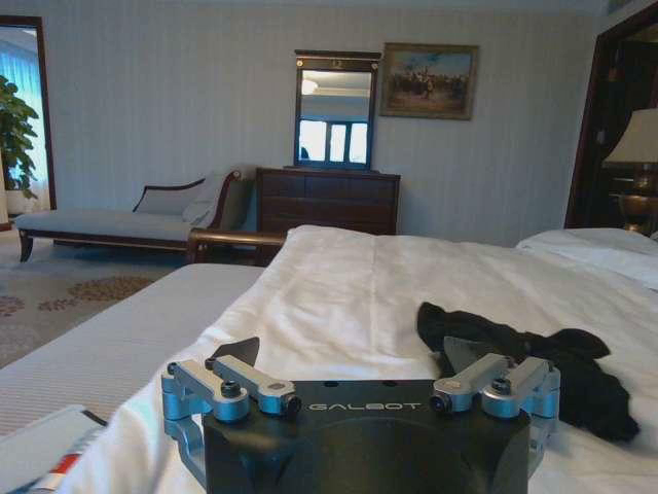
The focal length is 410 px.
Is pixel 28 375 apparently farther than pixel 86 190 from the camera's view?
No

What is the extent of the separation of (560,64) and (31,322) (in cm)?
427.9

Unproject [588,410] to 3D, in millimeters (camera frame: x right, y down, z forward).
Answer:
(306, 187, 476)

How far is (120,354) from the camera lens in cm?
93.7

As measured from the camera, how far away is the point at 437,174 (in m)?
3.67

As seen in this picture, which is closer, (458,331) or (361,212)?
(458,331)

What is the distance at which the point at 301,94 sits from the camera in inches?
140.93

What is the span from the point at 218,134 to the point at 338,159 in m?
1.14

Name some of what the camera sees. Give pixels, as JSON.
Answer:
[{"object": "clothes", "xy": [546, 354]}]

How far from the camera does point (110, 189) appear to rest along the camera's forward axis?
3.90 m

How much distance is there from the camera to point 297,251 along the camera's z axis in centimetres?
137.3

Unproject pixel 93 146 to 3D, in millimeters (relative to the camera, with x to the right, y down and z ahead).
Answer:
(-2267, -1004, 3836)

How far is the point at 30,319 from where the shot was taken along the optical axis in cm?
218.4

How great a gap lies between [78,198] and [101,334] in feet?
11.61

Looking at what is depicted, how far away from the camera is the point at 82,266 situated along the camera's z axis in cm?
329.4

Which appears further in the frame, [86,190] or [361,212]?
[86,190]

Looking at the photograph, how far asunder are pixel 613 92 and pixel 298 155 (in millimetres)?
2654

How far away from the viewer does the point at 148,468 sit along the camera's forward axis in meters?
0.39
